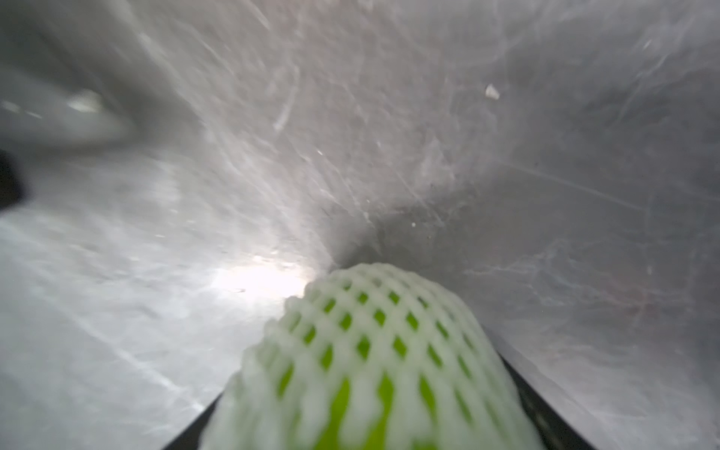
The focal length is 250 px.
Prompt: Camera distance of the spot at pixel (x=218, y=29)? No need to be exact.
Response: I'd estimate 108 millimetres.

Prompt: Find the distance between the spot at pixel (x=486, y=320) and the camera. No need to be exact.
Response: About 116 millimetres.

Prompt: Along the viewing direction, how far away is the spot at pixel (x=250, y=245)? No need to be exact.
Response: I'd estimate 117 millimetres.

Prompt: What's the range from the camera to the spot at pixel (x=465, y=164)? No need to be exact.
Response: Estimated at 110 millimetres.

Prompt: how far away is the spot at pixel (x=215, y=207) from the camera in this shot
No need to be exact.
Response: It's roughly 116 millimetres from the lens.

Prompt: Calculate the distance from the spot at pixel (x=218, y=29) to the spot at pixel (x=486, y=320). No need to be exact.
Response: 169 millimetres

Prompt: Give the 3D distance separating the spot at pixel (x=465, y=164) and the spot at pixel (x=623, y=286). No need to be exact.
Response: roughly 88 millimetres

